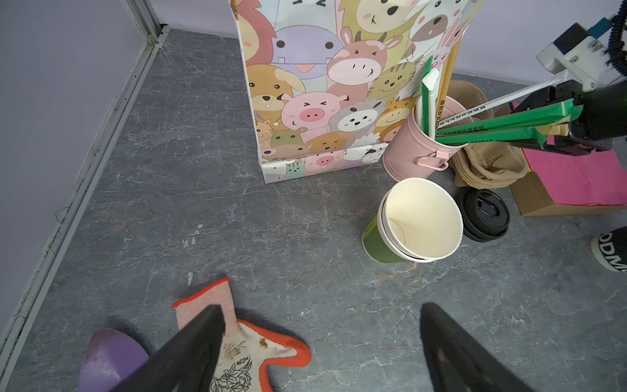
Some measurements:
### Who's farther from the camera here, the glove located at (244,353) or the spot at pixel (228,143)?
spot at pixel (228,143)

### Is the gap between the camera and the spot at pixel (158,334) smaller than 200 mm? Yes or no?
No.

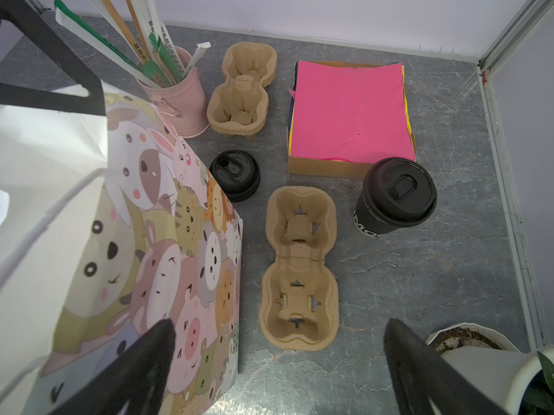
### Who's farther from the camera here, the pink paper sheet located at (348,111) or the brown pulp cup carrier located at (298,265)?
pink paper sheet

### Is the gap between the camera and the pink bucket located at (178,104) smaller than 700 mm? Yes or no?
Yes.

